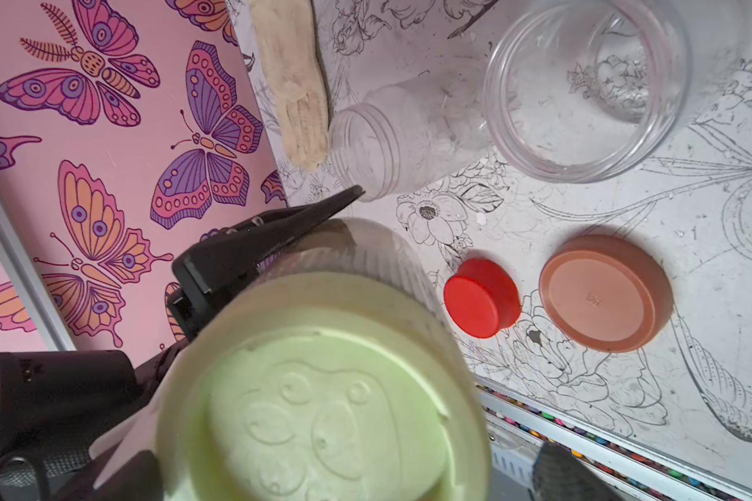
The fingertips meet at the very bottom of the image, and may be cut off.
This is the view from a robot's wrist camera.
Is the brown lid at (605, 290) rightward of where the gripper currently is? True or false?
true

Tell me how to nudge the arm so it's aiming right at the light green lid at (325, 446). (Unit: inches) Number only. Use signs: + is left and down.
0.2, -0.5

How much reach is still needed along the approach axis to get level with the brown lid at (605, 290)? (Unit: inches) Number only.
6.8

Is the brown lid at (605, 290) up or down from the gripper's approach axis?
down

